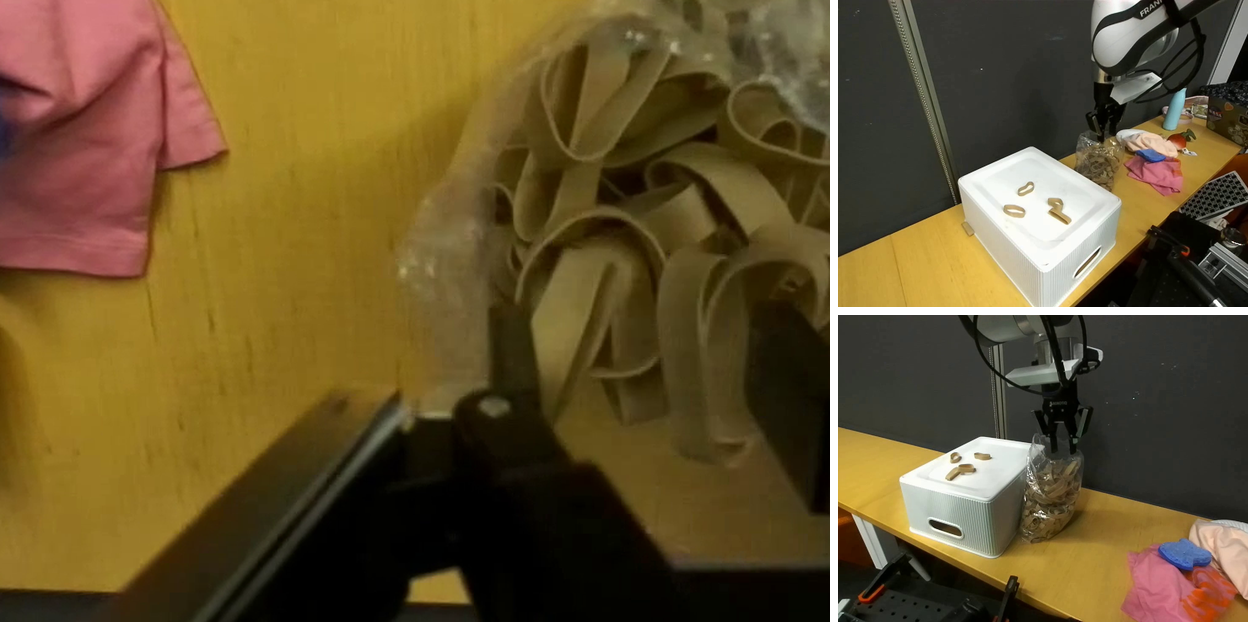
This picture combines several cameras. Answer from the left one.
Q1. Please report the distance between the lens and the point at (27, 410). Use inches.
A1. Depth: 19.7 inches.

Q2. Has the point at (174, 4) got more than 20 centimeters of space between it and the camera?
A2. yes

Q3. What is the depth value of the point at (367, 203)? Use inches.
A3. Close to 16.4 inches.

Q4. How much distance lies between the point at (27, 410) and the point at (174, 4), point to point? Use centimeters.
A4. I'd say 23.3 centimeters.

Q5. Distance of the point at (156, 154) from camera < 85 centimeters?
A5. yes

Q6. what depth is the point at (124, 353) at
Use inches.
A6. That's 18.7 inches.

